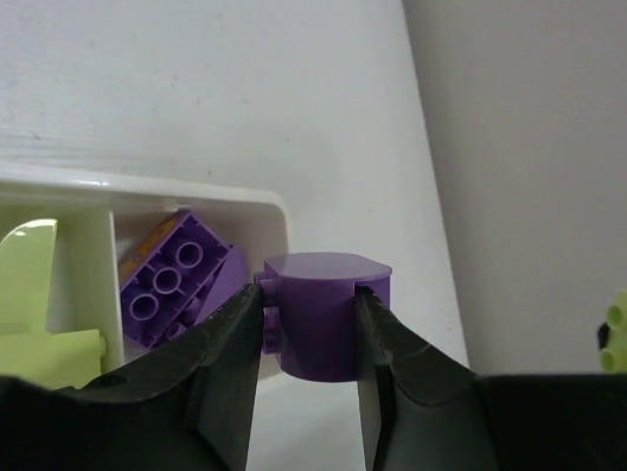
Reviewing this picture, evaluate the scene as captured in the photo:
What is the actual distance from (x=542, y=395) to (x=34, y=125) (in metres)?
0.242

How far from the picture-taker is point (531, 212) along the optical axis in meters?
0.567

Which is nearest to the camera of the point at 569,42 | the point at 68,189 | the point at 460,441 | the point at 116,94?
the point at 460,441

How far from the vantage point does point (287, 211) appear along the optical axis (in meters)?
0.251

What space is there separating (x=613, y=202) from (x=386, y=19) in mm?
335

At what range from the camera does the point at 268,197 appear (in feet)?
0.793

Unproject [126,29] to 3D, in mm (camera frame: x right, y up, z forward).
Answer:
(-104, 114, 262)

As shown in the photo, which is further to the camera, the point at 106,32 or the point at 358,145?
the point at 358,145

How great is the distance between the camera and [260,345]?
0.459 feet

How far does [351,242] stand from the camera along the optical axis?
410mm

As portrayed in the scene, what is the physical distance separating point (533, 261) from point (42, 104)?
545 millimetres

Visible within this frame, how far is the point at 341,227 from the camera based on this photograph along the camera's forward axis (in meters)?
0.403

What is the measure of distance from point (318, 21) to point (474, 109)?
0.892ft

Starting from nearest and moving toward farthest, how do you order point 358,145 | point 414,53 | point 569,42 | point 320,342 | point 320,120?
1. point 320,342
2. point 320,120
3. point 358,145
4. point 569,42
5. point 414,53

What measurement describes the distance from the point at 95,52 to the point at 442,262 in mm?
444

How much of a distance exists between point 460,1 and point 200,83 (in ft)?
1.443

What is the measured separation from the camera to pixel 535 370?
1.928ft

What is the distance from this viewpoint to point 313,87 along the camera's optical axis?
1.306ft

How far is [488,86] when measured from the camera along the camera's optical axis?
580 millimetres

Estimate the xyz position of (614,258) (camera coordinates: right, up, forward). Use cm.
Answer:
(34.9, -2.6, 51.7)

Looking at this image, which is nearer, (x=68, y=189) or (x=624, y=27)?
(x=68, y=189)

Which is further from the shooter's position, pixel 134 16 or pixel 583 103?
pixel 583 103

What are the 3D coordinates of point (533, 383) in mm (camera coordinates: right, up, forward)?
(16, -11, 33)
